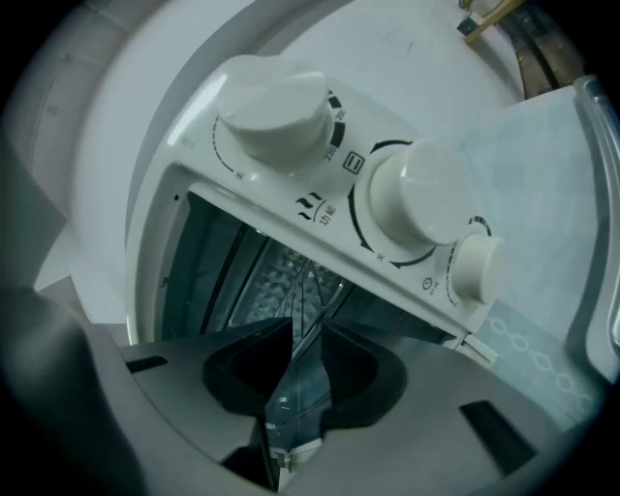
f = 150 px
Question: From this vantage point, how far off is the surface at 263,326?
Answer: 3.1 inches

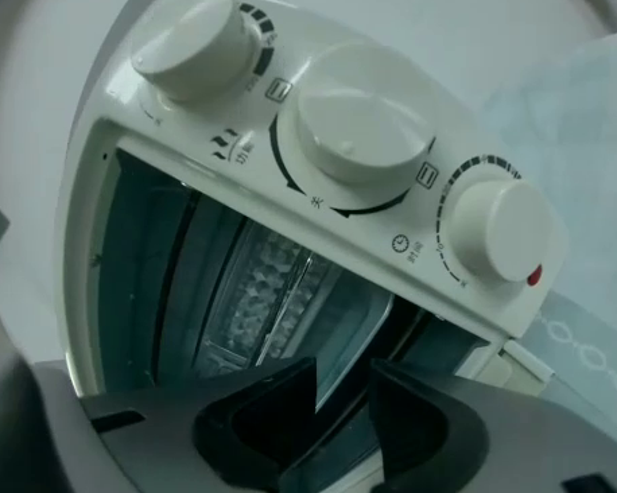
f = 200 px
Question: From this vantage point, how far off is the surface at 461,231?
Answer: 2.2 inches

